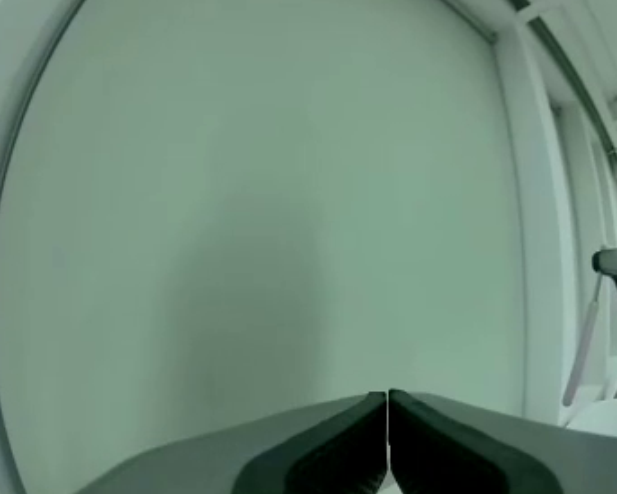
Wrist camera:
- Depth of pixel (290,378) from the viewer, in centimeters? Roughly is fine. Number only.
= 48
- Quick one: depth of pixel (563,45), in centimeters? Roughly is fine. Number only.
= 99
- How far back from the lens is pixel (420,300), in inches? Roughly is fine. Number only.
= 25
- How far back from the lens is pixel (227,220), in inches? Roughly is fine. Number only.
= 19
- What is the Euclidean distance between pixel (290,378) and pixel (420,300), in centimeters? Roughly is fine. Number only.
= 37
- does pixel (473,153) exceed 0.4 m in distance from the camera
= Yes
